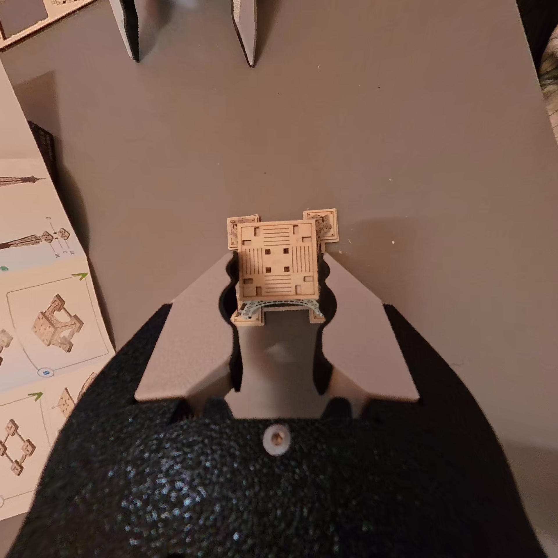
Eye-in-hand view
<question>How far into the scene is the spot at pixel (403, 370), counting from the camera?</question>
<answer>Around 6.9 centimeters.</answer>
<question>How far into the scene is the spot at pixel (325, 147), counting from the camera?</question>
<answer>Around 18.3 centimeters.</answer>
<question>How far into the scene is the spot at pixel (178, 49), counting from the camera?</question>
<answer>Around 20.0 centimeters.</answer>
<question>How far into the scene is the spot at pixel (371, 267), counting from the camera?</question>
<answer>Around 17.4 centimeters.</answer>
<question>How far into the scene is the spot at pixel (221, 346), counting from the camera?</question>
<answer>Around 7.5 centimeters.</answer>
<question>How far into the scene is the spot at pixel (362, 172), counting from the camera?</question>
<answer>Around 17.9 centimeters.</answer>
